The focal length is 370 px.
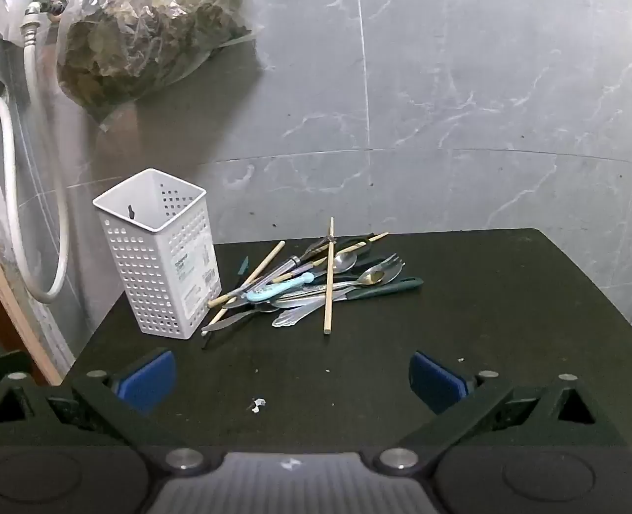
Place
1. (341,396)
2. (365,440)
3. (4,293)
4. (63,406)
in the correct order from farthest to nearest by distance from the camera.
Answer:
(4,293) > (341,396) > (365,440) > (63,406)

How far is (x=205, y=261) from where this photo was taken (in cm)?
41.8

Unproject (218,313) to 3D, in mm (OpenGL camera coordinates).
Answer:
(-115, -67, -420)

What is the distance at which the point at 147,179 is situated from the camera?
0.41 meters

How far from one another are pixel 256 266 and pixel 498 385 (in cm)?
47.4

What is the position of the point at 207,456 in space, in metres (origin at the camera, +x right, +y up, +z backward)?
(-0.018, -0.033, -0.053)

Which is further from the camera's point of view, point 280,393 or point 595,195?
point 595,195

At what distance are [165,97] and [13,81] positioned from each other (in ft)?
1.08

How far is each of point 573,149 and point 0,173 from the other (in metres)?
1.02

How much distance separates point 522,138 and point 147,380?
628 mm

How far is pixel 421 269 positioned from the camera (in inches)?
19.89

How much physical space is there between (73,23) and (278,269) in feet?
1.33

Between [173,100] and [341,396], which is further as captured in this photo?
[173,100]

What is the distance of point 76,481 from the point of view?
0.04 metres

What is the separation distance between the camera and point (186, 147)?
1.735 ft

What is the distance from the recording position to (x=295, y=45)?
1.507ft

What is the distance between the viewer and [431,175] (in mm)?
558

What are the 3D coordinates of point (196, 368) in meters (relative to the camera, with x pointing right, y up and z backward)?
(-0.125, -0.117, -0.359)

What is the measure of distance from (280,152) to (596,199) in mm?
620

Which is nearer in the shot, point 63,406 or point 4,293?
point 63,406

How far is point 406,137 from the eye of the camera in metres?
0.53

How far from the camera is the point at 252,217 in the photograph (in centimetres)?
59.1

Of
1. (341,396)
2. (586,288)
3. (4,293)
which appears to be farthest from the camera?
(4,293)
